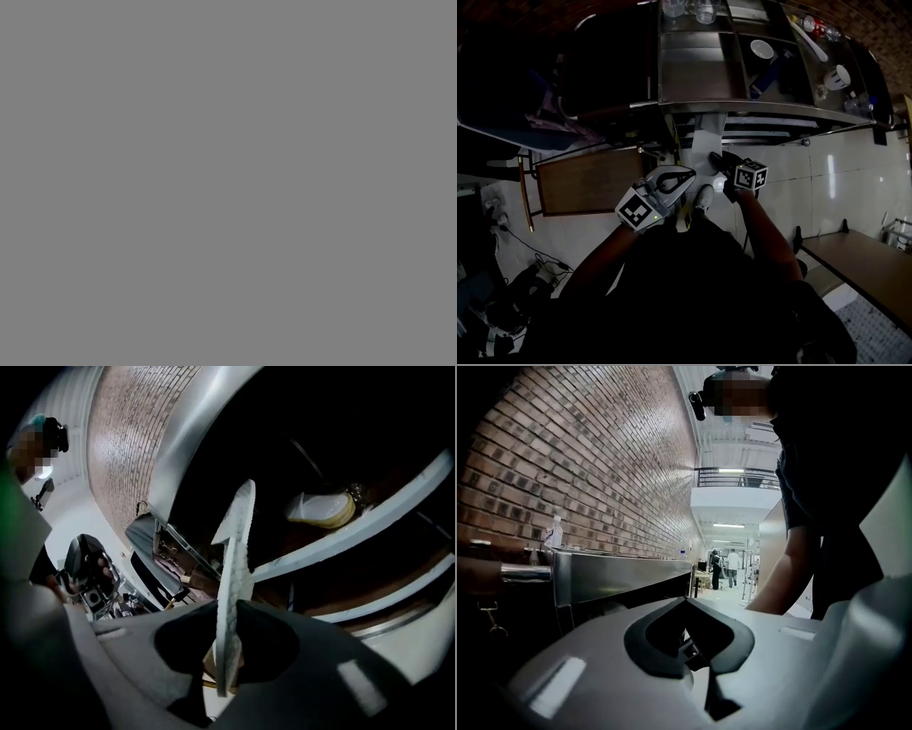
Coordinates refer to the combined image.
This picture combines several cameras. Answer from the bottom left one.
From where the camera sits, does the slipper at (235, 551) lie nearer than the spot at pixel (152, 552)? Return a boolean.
true
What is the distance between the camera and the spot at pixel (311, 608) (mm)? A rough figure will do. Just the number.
312
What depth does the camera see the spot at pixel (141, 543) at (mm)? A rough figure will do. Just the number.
539
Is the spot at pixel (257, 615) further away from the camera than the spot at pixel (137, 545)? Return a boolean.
false
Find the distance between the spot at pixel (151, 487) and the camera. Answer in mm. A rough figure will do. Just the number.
177
